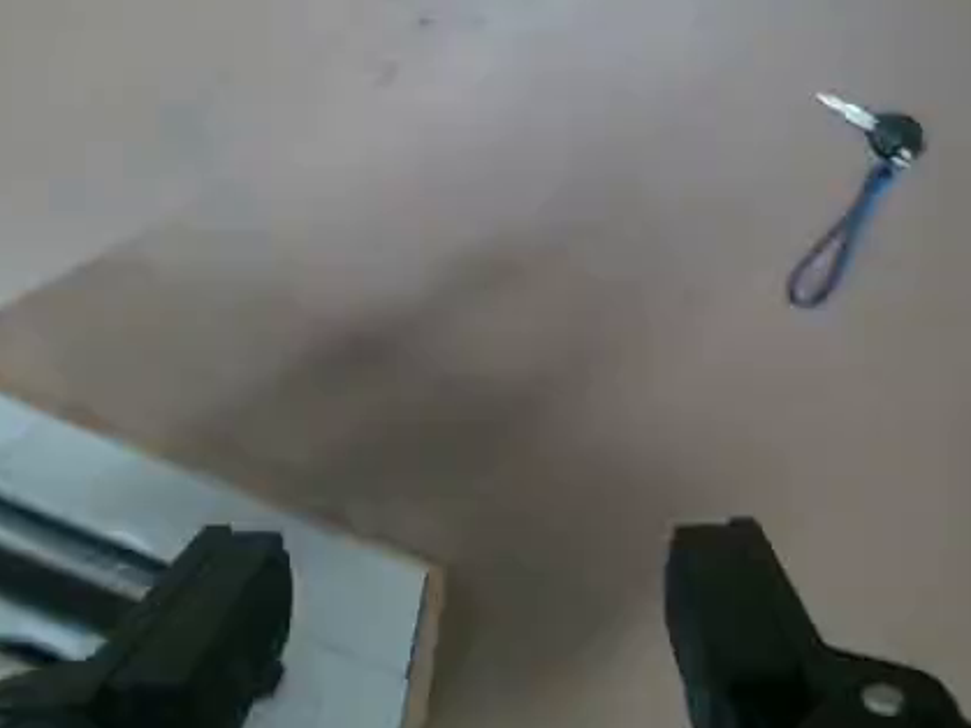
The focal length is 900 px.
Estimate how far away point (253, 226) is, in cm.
52.6
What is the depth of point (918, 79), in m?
0.517
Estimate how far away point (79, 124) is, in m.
0.511
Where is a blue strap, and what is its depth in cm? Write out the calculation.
Position in the image: (826, 263)
Opposite edges: (794, 305), (896, 170)
Span in pixels = √((896 − 794)² + (305 − 170)²) = 169 px
Real span ≈ 10.0 cm
Depth = focal length × real span ÷ span in pixels = 900 × 10.0 ÷ 169 = 53.3 cm
